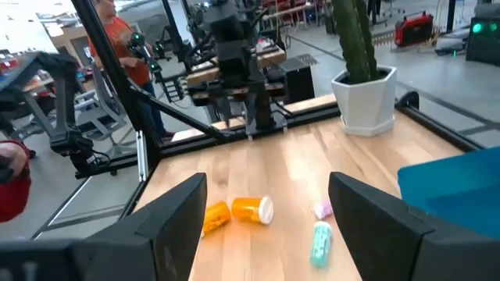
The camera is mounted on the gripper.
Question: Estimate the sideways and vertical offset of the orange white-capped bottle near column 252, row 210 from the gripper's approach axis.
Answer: 7 millimeters left, 222 millimeters down

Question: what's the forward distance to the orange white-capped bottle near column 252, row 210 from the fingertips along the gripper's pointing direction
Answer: 282 millimeters

